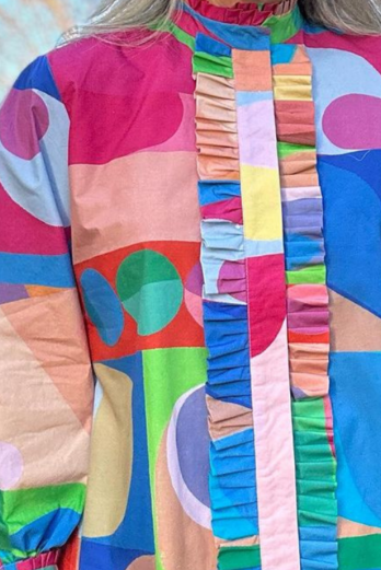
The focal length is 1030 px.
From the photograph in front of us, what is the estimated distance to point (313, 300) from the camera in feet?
3.34

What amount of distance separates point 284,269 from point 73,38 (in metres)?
0.35

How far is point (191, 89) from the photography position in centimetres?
107

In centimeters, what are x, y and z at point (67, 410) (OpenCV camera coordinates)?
(-12, 13, 106)

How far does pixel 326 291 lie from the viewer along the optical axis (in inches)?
40.5

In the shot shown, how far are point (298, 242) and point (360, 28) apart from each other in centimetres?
32

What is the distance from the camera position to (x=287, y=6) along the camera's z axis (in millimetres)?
1151

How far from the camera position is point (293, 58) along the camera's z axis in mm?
1117

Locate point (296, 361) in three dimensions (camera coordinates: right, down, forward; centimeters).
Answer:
(10, 8, 102)

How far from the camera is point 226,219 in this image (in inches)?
40.1

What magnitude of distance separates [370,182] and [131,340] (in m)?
0.30

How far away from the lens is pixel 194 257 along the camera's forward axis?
1024 mm

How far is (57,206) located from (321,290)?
28 cm

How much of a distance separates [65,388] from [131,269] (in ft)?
0.47

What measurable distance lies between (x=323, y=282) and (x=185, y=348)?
0.15 metres

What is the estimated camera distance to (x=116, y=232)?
102cm

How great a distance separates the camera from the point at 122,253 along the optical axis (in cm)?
103

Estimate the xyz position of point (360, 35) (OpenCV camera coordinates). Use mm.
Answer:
(200, -294, 1190)
